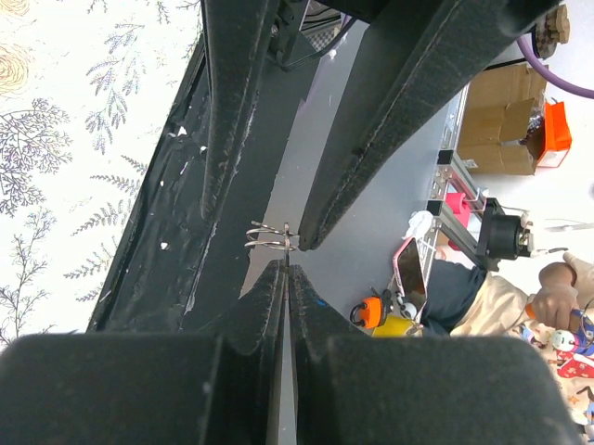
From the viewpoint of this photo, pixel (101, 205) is 266 millimeters away.
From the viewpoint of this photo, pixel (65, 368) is 31 millimeters away.
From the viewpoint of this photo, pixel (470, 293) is 895 millimeters away.
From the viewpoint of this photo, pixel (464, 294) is 891 millimeters away.
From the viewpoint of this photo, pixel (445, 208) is 692 millimeters away.
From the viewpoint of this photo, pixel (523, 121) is 1762 millimeters away.
